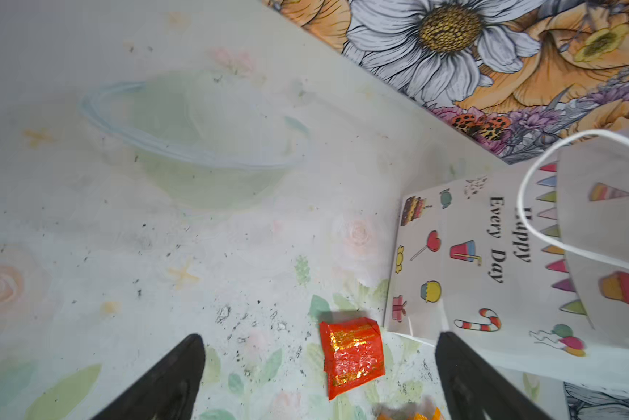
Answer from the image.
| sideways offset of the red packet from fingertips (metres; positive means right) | +0.039 |
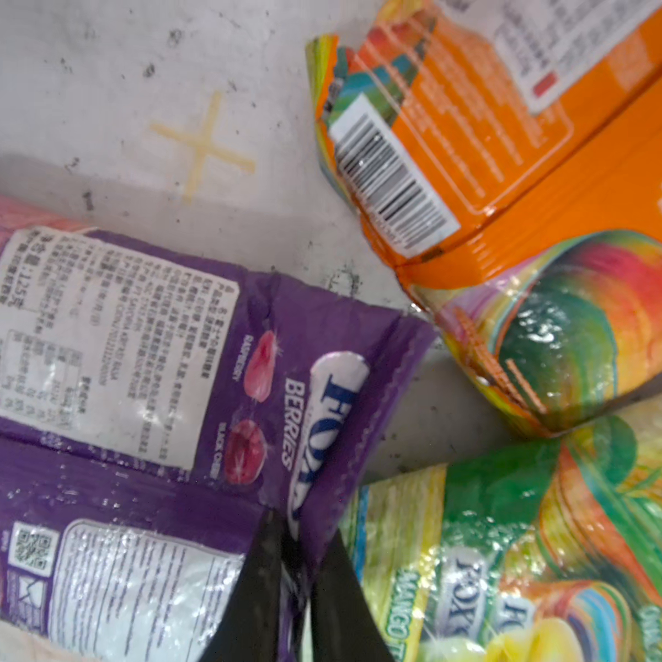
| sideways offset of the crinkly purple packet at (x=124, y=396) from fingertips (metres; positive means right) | -0.042 |
